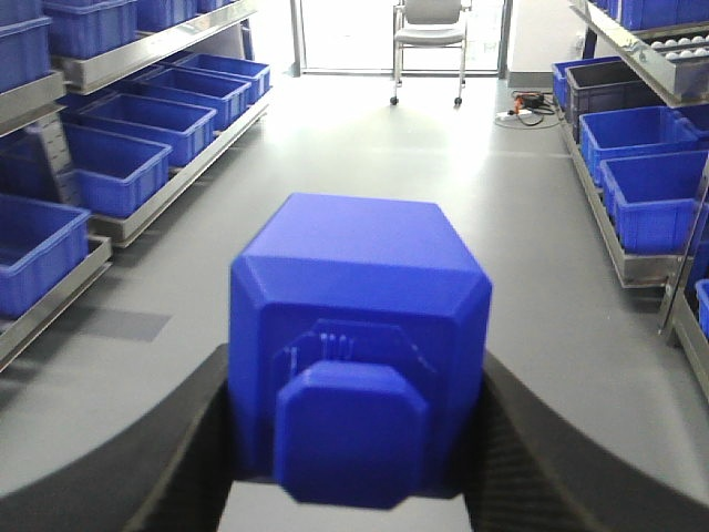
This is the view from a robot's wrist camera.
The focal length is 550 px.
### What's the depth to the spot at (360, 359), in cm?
Around 9.2 cm.

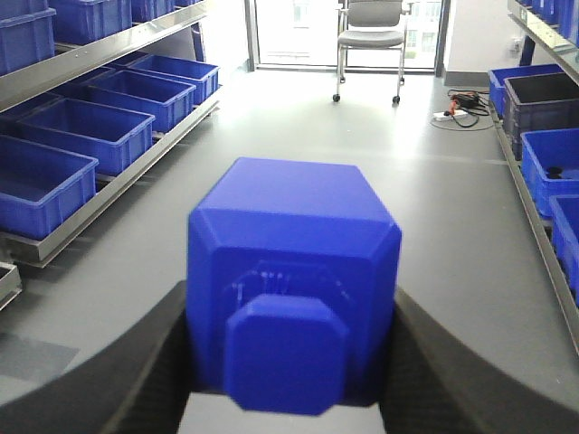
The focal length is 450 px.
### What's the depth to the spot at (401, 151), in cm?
Around 257.5 cm.

